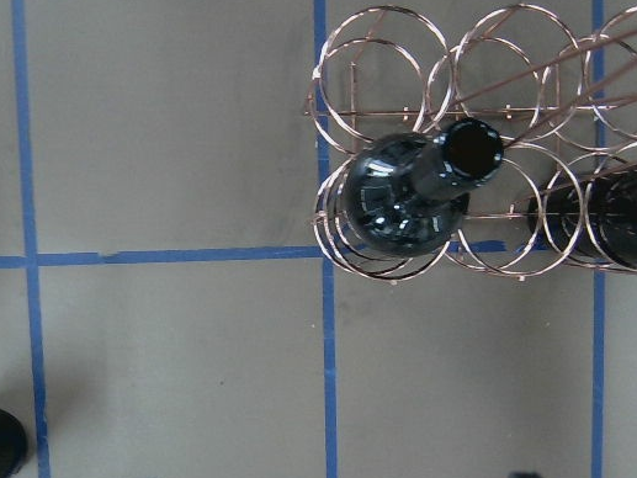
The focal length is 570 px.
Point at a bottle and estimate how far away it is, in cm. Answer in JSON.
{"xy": [409, 182], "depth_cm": 28.2}
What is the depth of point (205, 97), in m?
0.464
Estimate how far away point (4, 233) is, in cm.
46.3
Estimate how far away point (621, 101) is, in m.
0.480
